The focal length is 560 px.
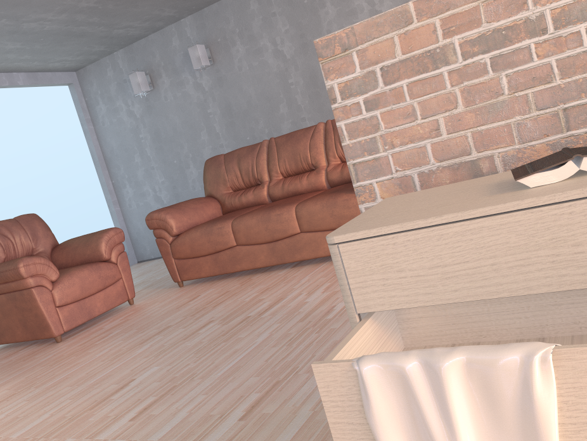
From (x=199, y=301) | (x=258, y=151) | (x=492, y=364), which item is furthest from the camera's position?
(x=258, y=151)

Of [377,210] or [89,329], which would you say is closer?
[377,210]

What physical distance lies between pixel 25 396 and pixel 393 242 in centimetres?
247

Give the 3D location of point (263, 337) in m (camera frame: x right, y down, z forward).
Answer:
(-0.14, 0.55, 2.64)

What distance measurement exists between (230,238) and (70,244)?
136 centimetres

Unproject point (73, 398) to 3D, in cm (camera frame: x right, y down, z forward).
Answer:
(-100, 81, 256)

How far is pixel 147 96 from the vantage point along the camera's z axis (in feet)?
21.2

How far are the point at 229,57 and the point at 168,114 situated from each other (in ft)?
3.44

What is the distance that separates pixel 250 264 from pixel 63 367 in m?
1.48

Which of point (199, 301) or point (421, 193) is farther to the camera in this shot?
point (199, 301)

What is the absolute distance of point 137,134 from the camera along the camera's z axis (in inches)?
262

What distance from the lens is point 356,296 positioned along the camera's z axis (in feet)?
3.58

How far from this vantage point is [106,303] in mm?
4177

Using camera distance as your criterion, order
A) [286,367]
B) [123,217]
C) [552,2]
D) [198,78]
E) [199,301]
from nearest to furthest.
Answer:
[552,2]
[286,367]
[199,301]
[198,78]
[123,217]

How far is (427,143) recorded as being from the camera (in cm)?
141

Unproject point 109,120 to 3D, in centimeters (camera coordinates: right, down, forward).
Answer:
(-223, -121, 681)

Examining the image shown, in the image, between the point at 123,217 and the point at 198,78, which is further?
the point at 123,217

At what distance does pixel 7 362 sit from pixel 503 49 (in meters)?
3.61

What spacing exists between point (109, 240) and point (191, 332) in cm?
155

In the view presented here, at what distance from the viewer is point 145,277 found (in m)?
5.70

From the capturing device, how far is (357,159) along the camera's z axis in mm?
1513

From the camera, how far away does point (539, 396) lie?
2.42ft

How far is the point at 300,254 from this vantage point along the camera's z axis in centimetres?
393
